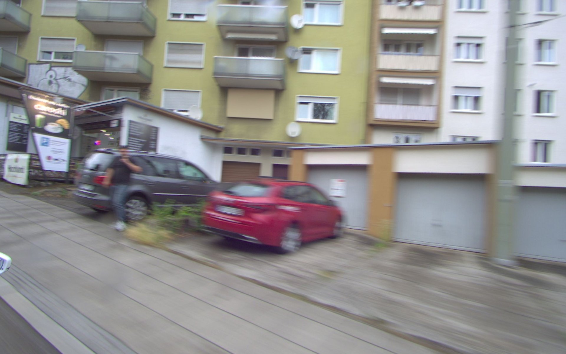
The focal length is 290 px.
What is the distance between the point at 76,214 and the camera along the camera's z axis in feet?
22.4

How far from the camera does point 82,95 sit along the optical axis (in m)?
17.6

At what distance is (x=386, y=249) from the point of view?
7.50 m

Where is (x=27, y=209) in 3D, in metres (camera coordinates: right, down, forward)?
(-6.02, 0.55, 6.83)

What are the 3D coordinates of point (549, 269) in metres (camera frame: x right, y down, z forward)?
(6.55, 2.02, 7.19)

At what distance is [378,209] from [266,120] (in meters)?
9.72

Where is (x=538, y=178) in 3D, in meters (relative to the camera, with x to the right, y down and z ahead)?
(7.62, -0.19, 8.73)

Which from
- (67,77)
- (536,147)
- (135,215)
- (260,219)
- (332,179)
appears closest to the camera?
(260,219)

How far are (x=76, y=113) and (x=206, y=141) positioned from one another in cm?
607

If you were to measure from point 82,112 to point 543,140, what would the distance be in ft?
75.6

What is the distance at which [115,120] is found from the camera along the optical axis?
43.4ft

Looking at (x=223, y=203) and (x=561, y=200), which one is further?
(x=561, y=200)

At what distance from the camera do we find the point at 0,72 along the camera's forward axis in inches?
675

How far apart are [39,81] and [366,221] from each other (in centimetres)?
2083

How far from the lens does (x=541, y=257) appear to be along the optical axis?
8.79m

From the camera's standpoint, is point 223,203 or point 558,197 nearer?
point 223,203

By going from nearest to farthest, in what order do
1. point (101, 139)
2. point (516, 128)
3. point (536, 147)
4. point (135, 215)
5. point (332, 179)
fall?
point (135, 215)
point (516, 128)
point (332, 179)
point (536, 147)
point (101, 139)

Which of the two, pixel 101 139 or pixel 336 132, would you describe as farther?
pixel 101 139

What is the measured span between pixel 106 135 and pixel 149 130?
699 centimetres

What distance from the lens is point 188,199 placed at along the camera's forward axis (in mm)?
8129

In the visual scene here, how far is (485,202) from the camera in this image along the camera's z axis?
8.14 m

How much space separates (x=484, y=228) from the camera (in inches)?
318

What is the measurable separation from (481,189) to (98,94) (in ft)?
65.6
